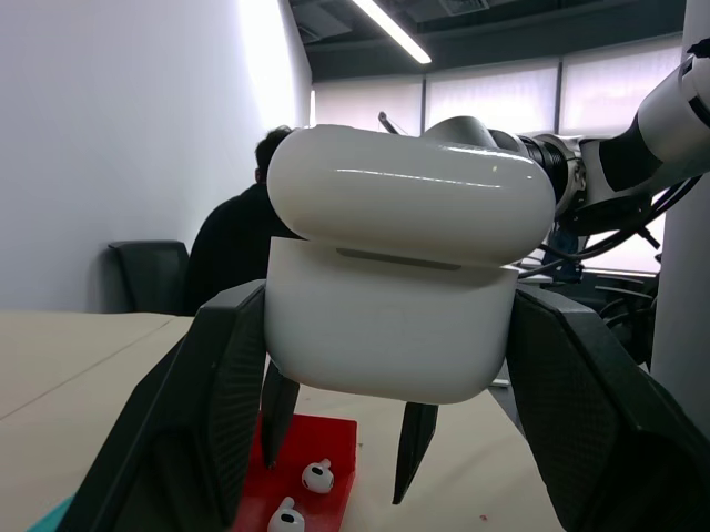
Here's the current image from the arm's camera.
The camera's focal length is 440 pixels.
Please work out how wide the earbud at (x=318, y=481) is. Reply in plain English.
Answer: In reality, the earbud at (x=318, y=481) is 1.7cm wide.
Work out how far the earbud at (x=318, y=481) is from the camera's viewpoint. Reply in plain English.
Answer: The z-distance from the camera to the earbud at (x=318, y=481) is 26.4cm.
